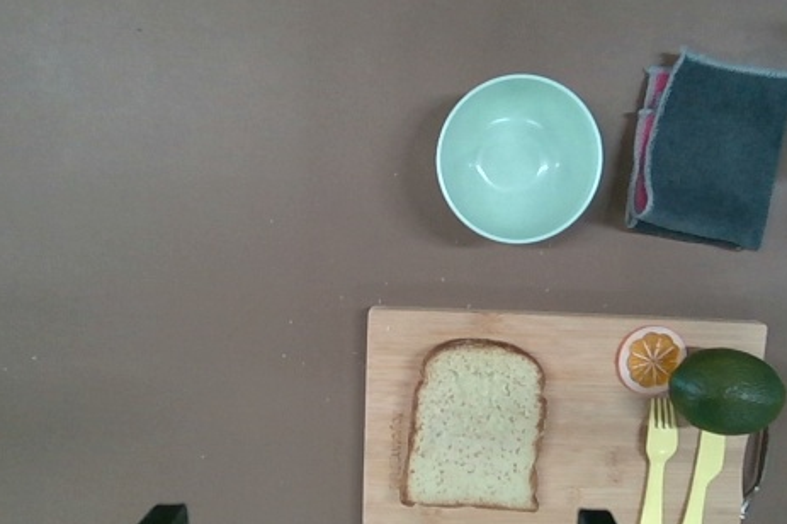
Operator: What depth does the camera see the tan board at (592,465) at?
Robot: 55.6 centimetres
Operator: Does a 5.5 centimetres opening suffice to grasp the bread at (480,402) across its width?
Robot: no
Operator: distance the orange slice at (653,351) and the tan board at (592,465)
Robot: 11.0 centimetres
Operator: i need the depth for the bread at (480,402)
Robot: 53.3 centimetres
